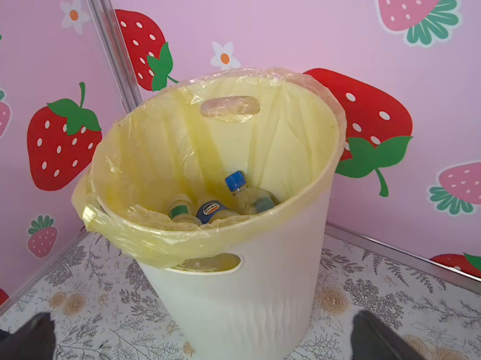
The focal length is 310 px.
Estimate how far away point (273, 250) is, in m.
0.257
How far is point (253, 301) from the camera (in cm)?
30.2
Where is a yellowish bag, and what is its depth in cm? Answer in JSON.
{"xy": [258, 122], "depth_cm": 44.4}
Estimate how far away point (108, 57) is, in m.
0.690
